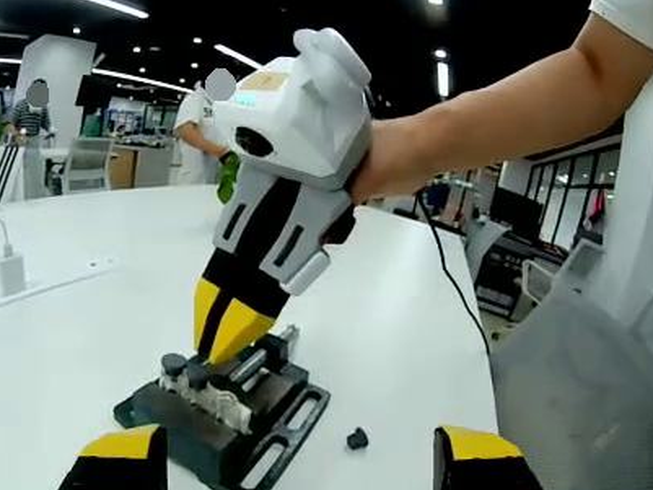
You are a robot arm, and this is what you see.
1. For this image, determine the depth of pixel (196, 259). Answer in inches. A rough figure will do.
23 inches.
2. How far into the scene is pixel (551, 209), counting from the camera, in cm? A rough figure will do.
511 centimetres.
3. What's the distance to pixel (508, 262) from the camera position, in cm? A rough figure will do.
273 centimetres.
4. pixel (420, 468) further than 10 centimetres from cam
Yep.
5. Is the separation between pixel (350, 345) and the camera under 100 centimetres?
Yep.
